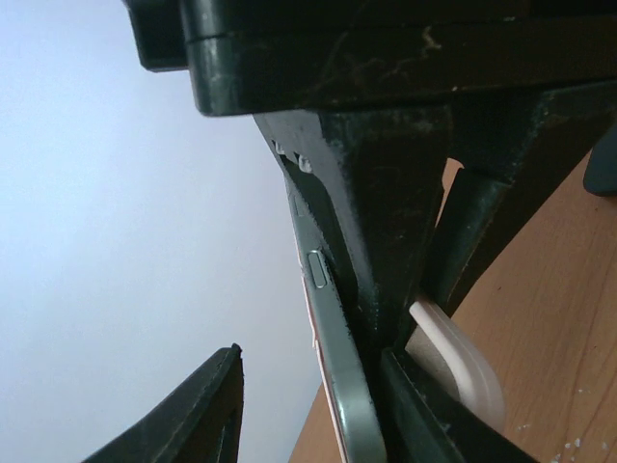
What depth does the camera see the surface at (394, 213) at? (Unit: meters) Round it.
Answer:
Around 0.06 m.
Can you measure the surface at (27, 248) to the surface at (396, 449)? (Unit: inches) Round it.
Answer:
Around 22 in.
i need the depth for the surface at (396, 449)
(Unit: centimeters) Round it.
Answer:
Looks like 8 cm.
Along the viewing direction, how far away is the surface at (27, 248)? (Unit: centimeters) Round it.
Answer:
Depth: 49 cm.
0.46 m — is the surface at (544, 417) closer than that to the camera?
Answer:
Yes
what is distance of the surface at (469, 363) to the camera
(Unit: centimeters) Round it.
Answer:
8 cm.
